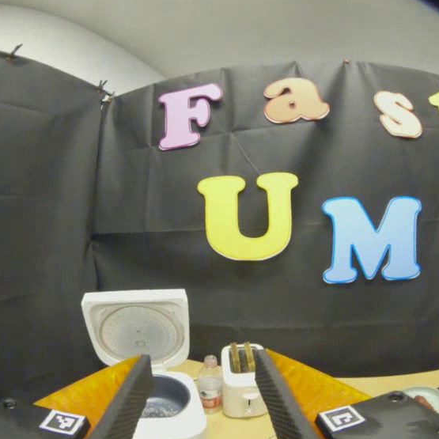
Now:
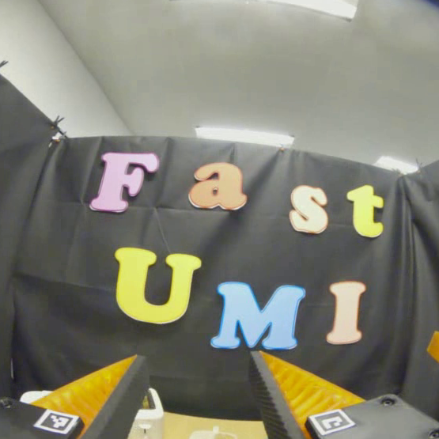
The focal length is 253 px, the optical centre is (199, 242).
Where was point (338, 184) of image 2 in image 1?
[415, 90]
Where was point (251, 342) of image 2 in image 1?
[369, 273]
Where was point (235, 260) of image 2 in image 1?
[336, 172]
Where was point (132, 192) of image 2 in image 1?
[201, 123]
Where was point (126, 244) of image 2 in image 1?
[208, 175]
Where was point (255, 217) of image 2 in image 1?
[344, 125]
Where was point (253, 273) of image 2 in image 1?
[359, 185]
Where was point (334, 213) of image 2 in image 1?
[423, 117]
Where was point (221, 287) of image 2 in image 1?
[326, 205]
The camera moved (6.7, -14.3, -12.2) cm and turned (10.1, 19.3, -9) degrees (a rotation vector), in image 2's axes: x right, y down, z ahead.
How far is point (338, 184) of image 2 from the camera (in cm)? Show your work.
Same point in image 1: (415, 90)
Lens distortion: too large to triangulate
Depth by eye ≈ 102.1 cm
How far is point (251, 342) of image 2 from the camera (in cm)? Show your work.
Same point in image 1: (369, 273)
Lens distortion: too large to triangulate
Depth by eye ≈ 93.2 cm
